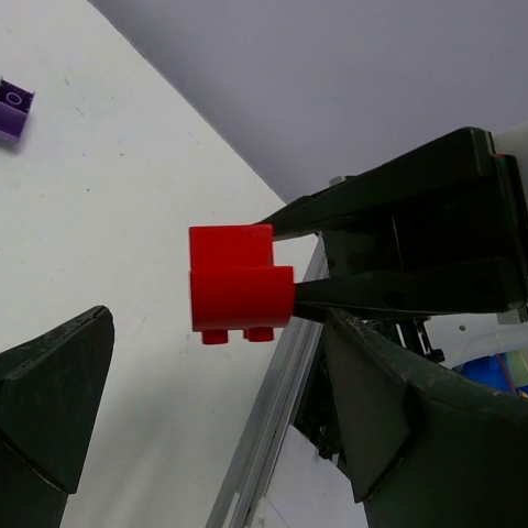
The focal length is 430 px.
(1) Should a gripper that must stay clear of the red lego at pixel 239,292 avoid moving left from the purple lego at pixel 7,116, as seen by the camera?
Solution: No
(2) Suppose the photo is turned upside down. Does the purple lego at pixel 7,116 end up nearer the bottom than the red lego at pixel 239,292?
Solution: Yes
(3) Were the purple lego at pixel 7,116 swapped with the red lego at pixel 239,292, would the purple lego at pixel 7,116 move toward the right side of the frame?
Solution: Yes
(4) If a ripple spread out evenly in all directions from the camera, which object would it pass second, the purple lego at pixel 7,116 or the red lego at pixel 239,292?
Solution: The purple lego
